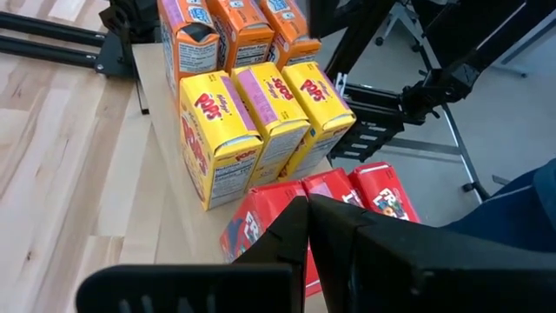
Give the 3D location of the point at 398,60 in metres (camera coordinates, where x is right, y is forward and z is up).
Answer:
(1.001, 2.378, 0.836)

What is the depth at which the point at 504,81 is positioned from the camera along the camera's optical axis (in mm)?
2740

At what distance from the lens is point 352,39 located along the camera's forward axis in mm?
471

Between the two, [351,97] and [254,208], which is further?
[351,97]

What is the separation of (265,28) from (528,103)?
11.126 ft

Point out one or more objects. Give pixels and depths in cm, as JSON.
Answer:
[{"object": "shelf", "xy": [202, 233], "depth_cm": 28.7}]

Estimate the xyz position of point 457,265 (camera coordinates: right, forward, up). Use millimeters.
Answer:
(27, 42, -16)

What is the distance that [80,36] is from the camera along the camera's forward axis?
499mm

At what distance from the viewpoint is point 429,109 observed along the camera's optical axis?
0.643m

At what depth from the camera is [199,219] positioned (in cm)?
29.2

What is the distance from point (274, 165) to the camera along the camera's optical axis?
0.284 m

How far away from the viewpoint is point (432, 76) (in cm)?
60.4

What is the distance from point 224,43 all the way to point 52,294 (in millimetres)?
375

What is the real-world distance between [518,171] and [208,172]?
260.6 centimetres

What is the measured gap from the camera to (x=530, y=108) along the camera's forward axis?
261.6cm

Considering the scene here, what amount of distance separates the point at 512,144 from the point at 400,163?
1.203 meters

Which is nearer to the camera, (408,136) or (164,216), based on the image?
(164,216)

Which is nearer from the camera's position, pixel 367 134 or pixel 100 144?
pixel 100 144
